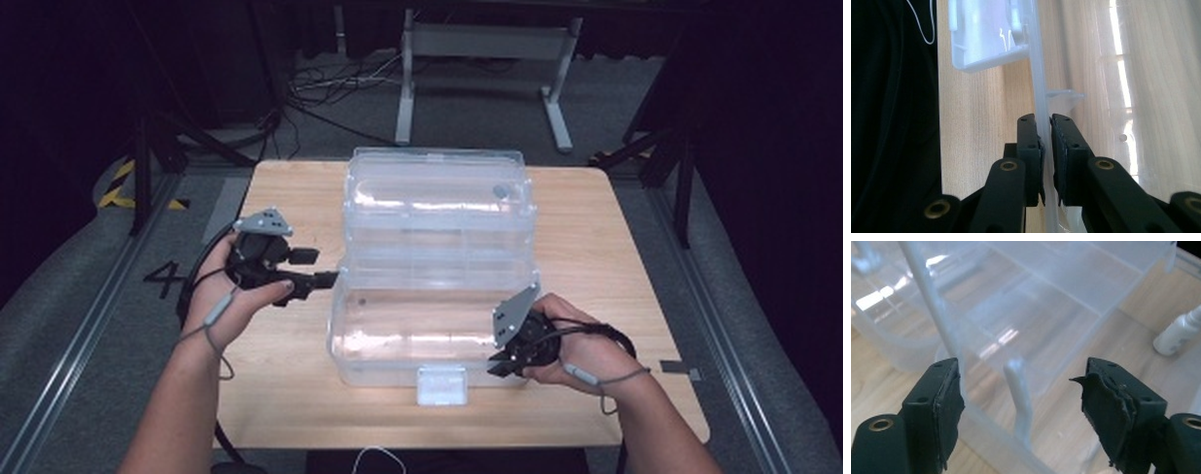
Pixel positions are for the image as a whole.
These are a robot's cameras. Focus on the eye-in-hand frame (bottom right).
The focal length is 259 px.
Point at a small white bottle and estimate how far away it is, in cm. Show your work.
Position in the image: (1182, 329)
Edges: (1177, 318), (1194, 335)
Size in pixels = √((1194 - 1177)² + (335 - 318)²) = 24 px
Real size ≈ 2.9 cm
Distance from the camera = focal length · real size / size in pixels = 259 · 2.9 / 24 = 31.3 cm
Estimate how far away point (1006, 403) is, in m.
0.286
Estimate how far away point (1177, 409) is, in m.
0.315
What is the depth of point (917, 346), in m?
0.296
